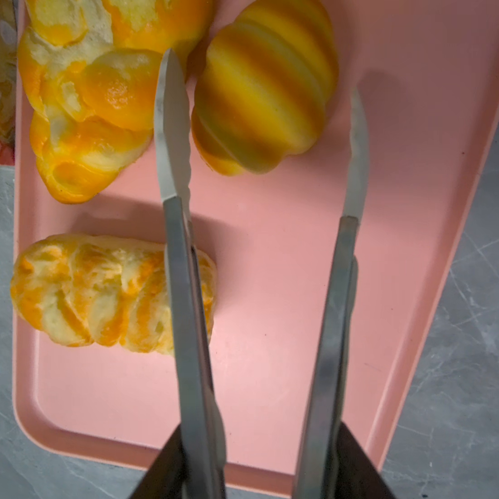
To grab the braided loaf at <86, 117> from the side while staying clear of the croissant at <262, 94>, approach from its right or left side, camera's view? Left.
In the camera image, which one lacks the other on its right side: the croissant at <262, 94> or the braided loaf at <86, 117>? The croissant.
